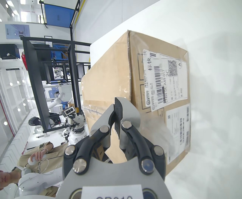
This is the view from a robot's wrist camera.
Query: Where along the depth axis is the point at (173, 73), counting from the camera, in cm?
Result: It's roughly 15.1 cm from the lens.
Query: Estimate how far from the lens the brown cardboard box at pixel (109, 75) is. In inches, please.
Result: That's 5.3 in.
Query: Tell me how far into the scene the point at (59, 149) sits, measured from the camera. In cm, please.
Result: I'd estimate 88.4 cm.
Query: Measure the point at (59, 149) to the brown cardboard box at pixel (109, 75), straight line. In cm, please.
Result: Best guess: 108.0 cm.
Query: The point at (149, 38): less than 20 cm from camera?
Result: yes
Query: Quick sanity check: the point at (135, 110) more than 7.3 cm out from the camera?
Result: yes
